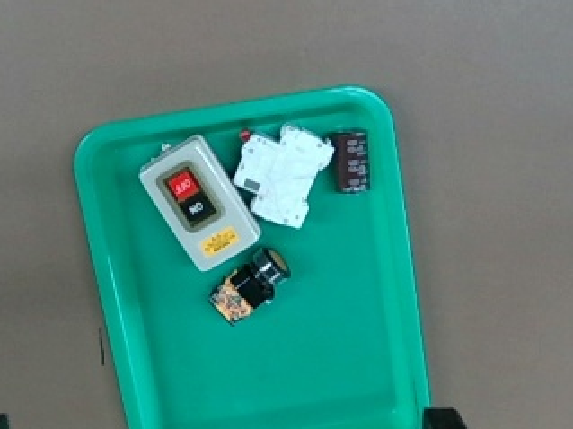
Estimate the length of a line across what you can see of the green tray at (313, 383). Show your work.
Physical span ≈ 26.5 cm
Edge pixels: (105, 314), (412, 263)
Apparent span = √((412 − 105)² + (314 − 263)²) = 311 px
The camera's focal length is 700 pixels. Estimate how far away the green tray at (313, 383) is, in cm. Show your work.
Distance = focal length × physical span / apparent span = 700 × 26.5 / 311 = 59.6 cm
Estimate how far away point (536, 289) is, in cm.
62.5
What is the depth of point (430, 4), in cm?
58.3
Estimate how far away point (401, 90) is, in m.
0.59
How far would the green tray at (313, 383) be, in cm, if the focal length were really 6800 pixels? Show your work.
Distance = focal length × physical span / apparent span = 6800 × 26.5 / 311 = 579.4 cm
